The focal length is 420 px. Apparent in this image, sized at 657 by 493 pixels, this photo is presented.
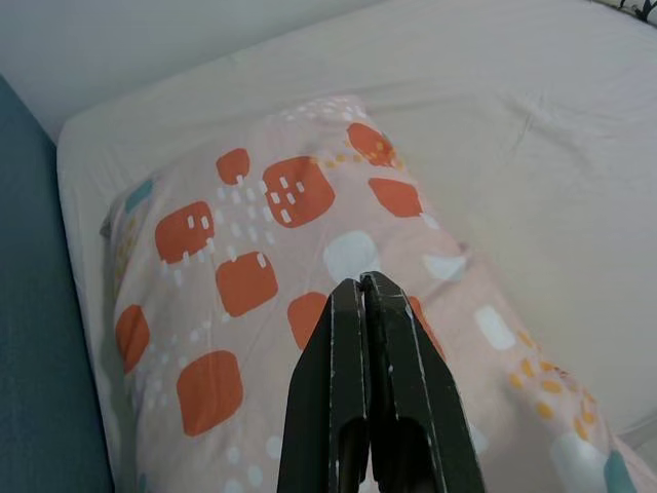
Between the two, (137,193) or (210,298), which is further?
(137,193)

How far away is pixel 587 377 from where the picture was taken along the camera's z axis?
0.38m

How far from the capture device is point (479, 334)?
1.044 ft

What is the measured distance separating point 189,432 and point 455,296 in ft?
0.73

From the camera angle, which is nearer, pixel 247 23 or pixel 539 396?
pixel 539 396

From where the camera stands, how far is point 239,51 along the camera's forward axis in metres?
0.83

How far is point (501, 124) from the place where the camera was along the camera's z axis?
2.006 ft

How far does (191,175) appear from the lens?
442mm

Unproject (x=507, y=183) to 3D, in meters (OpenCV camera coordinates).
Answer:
(0.225, -0.078, 0.535)

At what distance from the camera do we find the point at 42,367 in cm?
38.0

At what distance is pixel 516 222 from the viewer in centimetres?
49.4

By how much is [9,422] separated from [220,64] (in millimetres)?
695

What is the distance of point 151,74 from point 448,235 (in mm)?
691

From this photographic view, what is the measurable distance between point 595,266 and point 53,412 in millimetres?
554

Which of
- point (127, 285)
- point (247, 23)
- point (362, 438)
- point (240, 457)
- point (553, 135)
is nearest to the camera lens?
point (362, 438)

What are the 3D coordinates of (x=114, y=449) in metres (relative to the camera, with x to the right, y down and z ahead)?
(-0.194, 0.183, 0.368)

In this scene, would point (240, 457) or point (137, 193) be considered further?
point (137, 193)

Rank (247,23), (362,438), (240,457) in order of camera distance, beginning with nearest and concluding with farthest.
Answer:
(362,438) < (240,457) < (247,23)

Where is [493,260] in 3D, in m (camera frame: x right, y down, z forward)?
(0.177, 0.018, 0.460)

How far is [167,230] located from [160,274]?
0.153 ft

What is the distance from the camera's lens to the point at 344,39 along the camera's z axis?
0.81 m

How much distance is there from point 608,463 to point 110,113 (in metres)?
0.84

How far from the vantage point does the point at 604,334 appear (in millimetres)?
402
